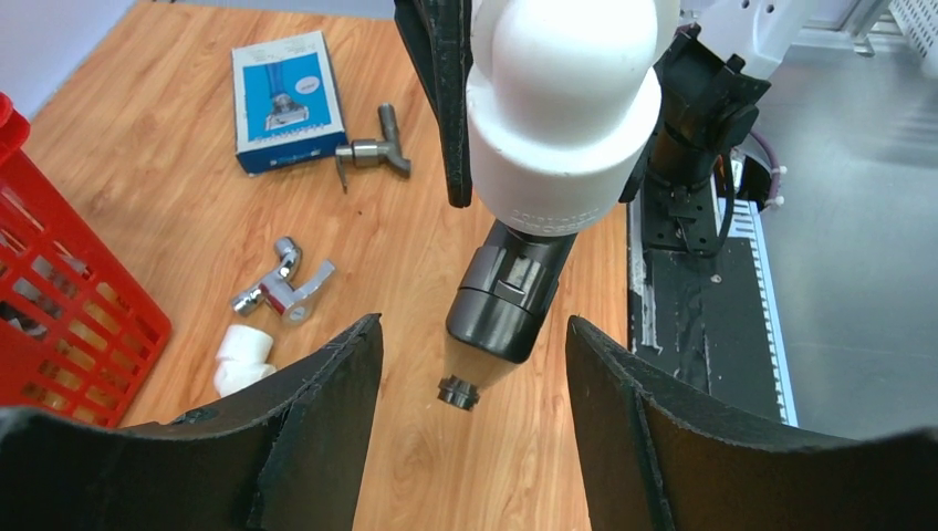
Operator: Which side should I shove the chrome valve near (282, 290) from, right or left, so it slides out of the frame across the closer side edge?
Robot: right
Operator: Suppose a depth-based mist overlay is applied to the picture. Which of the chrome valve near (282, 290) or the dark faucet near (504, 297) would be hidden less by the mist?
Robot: the dark faucet
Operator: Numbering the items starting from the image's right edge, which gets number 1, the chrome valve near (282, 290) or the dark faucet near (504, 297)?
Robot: the dark faucet
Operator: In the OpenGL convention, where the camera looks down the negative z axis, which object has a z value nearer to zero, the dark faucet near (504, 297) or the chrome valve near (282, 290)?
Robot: the dark faucet
